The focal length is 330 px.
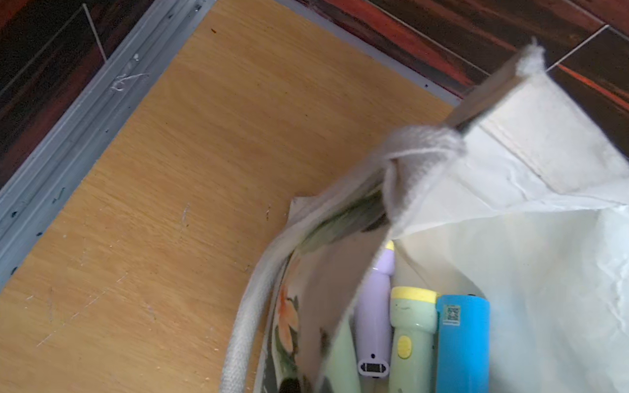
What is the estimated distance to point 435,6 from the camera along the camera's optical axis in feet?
1.319

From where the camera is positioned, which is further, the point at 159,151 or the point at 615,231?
the point at 159,151

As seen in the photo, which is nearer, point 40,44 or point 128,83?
point 40,44

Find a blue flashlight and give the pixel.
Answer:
(461, 379)

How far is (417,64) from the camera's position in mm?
473

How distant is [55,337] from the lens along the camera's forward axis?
10.37 inches

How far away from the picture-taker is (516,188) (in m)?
0.146

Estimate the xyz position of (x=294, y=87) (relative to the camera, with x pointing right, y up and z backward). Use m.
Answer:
(-0.026, 0.126, -0.416)

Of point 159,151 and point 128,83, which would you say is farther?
point 128,83

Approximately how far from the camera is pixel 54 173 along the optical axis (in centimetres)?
32.5

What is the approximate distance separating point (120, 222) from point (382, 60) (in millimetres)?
382

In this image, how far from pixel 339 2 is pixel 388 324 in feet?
1.233

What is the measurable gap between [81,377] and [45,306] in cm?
6.4

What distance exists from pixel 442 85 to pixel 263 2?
0.270 m

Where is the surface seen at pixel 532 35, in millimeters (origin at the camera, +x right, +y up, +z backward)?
(242, 168, -388)

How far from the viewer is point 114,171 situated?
0.320 meters

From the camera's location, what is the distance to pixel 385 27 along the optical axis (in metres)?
0.445

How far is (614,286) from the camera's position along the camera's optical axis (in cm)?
17.9
